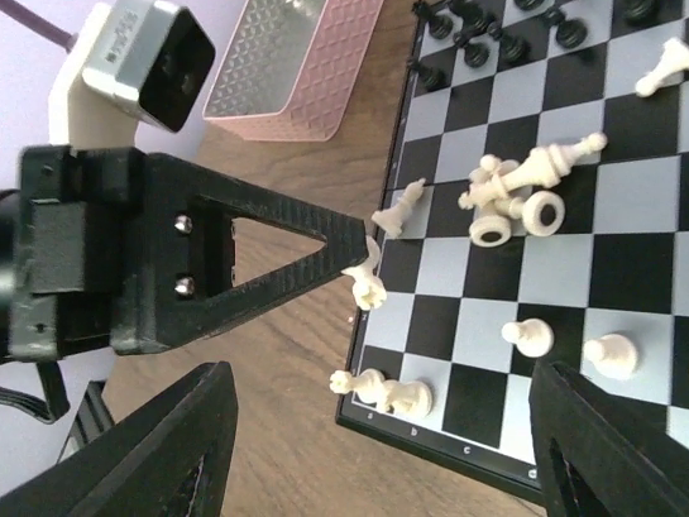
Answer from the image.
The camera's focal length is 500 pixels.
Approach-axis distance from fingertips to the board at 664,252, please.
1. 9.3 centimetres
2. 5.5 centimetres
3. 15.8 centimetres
1
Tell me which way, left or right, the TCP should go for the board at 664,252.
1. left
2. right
2
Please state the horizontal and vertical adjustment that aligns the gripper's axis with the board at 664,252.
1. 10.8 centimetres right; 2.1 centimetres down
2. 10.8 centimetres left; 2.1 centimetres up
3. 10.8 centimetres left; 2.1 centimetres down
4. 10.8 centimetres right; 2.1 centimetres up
1
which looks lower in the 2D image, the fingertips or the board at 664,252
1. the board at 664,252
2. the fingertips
2
